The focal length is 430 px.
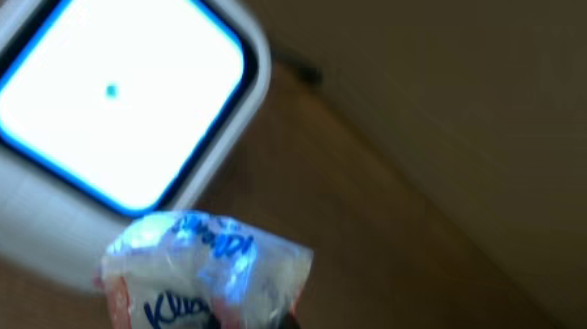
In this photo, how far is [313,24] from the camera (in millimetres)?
264

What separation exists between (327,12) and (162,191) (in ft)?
0.51

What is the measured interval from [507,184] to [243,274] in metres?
0.32

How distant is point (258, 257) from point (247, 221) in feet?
0.61

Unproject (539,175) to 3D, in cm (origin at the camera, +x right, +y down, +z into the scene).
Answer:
(17.7, 0.8, 32.2)

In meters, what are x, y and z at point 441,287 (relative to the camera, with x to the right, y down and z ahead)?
(0.138, 0.116, 0.409)

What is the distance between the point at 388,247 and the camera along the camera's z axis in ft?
1.19

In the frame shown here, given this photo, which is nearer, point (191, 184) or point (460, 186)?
point (191, 184)

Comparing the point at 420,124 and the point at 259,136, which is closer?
the point at 259,136

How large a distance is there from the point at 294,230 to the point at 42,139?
190mm

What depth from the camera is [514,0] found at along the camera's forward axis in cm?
21.5

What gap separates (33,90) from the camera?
127mm

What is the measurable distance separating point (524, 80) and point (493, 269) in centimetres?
30.0

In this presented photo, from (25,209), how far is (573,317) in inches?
23.96

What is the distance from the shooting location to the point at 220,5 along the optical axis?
16.3 cm

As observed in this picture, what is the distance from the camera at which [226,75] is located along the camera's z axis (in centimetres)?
16.5

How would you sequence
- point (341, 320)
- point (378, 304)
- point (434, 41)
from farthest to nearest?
1. point (378, 304)
2. point (341, 320)
3. point (434, 41)

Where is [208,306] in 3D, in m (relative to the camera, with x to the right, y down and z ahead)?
(-0.017, 0.028, 0.081)

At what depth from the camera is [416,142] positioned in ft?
1.10

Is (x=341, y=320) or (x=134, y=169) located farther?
(x=341, y=320)

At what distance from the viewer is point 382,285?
1.141 ft

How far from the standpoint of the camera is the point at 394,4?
9.30 inches

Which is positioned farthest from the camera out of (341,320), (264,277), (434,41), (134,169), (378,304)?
(378,304)
